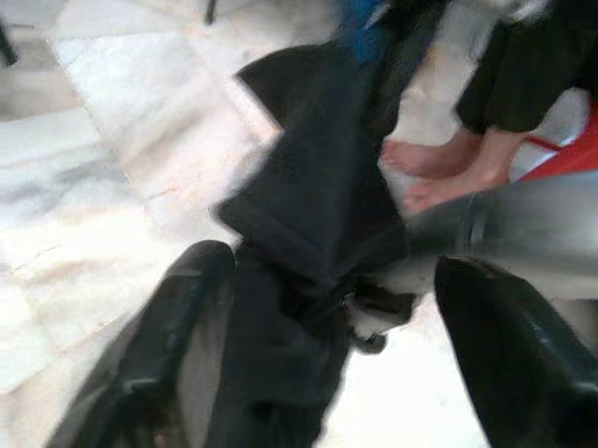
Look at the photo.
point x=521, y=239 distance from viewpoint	27 centimeters
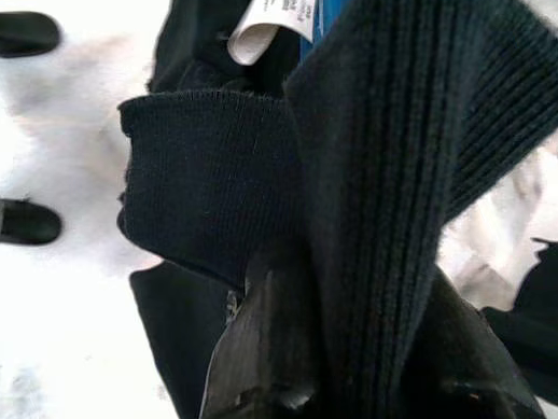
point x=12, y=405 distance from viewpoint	70 centimeters
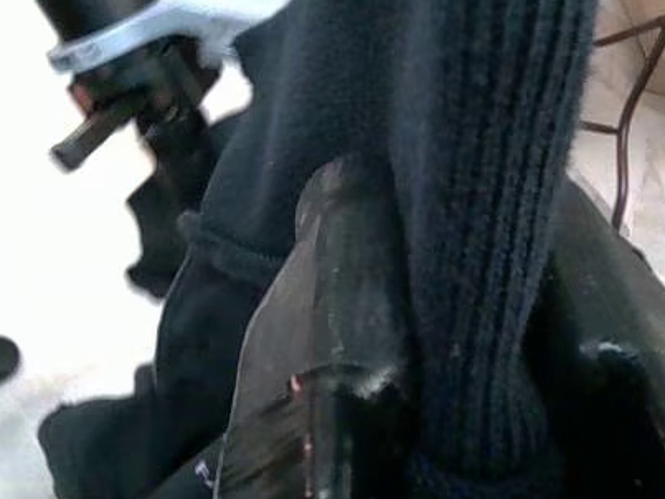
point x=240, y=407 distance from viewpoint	6 centimeters
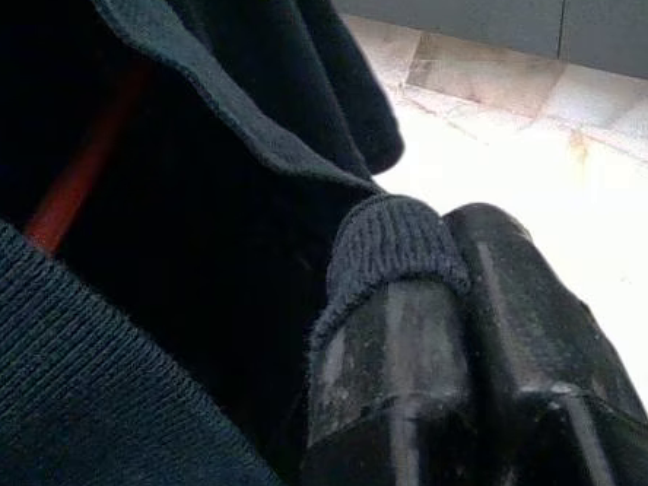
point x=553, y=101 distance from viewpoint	104 centimeters
